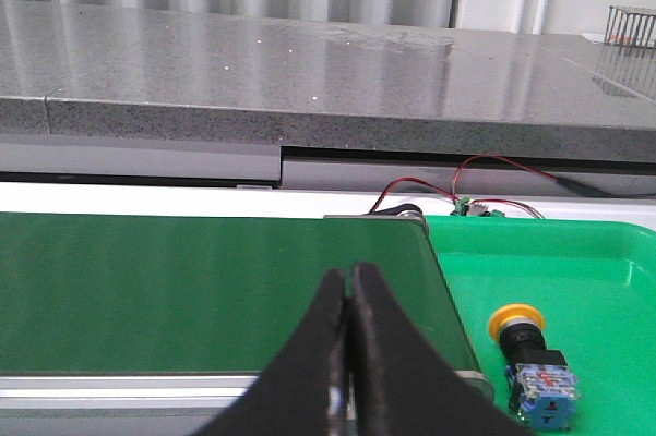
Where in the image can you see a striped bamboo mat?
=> I don't see a striped bamboo mat.
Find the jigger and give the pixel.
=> No jigger in view, so I can't say.
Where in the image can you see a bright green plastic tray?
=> (611, 274)
